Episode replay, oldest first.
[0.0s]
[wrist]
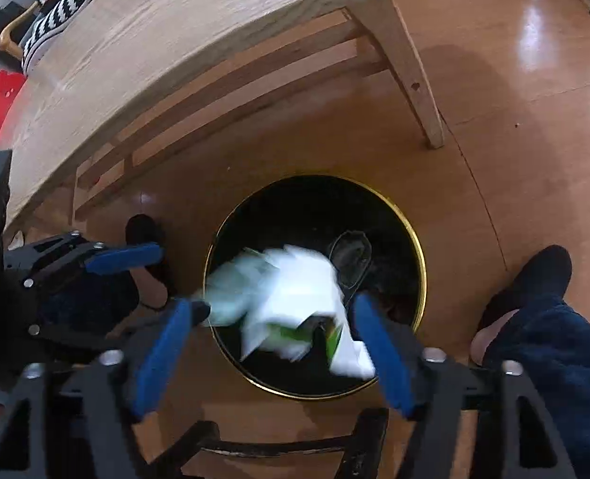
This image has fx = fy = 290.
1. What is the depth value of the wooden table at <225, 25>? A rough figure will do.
6 in
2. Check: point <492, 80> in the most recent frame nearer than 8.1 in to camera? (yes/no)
no
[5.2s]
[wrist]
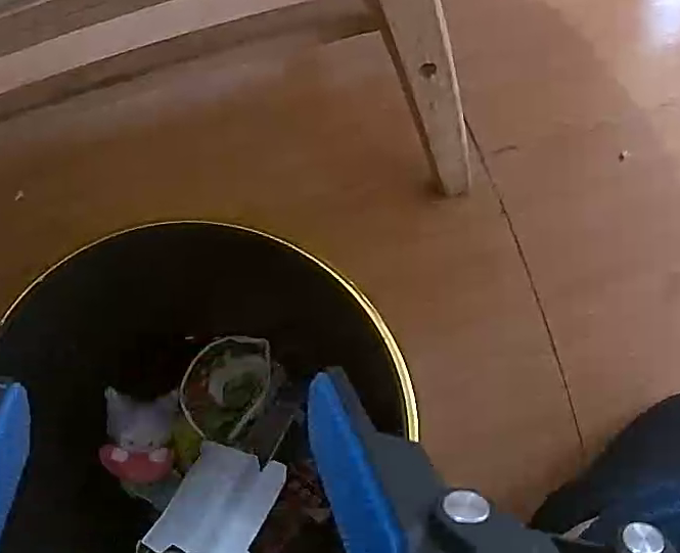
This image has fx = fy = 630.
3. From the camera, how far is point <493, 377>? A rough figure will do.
22 in
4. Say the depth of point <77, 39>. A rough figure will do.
27 in
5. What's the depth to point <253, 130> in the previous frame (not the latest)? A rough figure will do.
26 in
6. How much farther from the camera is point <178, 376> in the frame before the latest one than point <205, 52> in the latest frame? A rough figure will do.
8 in
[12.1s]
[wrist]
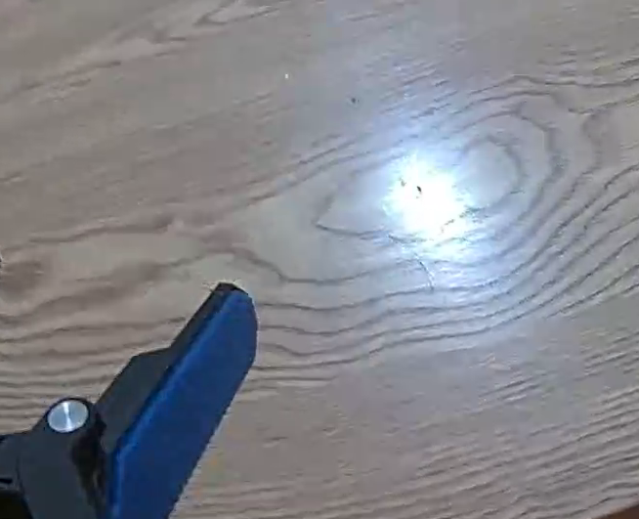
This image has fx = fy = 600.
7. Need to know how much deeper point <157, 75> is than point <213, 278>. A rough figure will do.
3 in
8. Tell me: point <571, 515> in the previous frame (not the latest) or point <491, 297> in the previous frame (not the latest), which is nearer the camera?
point <571, 515> in the previous frame (not the latest)
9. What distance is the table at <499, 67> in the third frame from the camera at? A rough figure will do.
11 in
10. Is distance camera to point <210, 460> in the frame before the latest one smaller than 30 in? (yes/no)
yes
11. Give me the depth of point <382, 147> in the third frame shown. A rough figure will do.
11 in
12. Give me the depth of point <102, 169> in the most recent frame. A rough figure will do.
13 in
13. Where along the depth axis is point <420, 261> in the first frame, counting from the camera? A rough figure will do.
10 in
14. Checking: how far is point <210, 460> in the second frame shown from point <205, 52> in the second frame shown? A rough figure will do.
12 in
